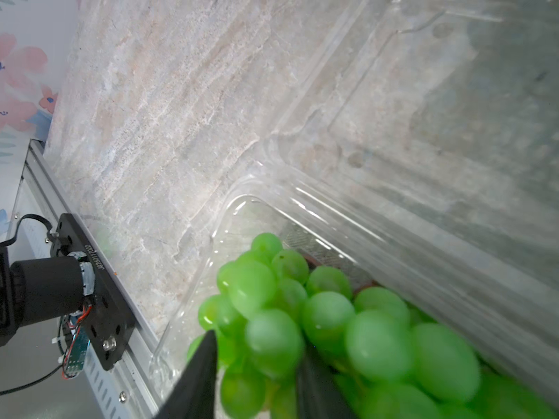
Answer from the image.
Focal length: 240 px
[request] Does the container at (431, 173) appear on the right-hand side relative to the gripper?
[reply] yes
[request] From the fingertips, how far forward (along the gripper axis) is the container, in cm?
[reply] 5.1 centimeters
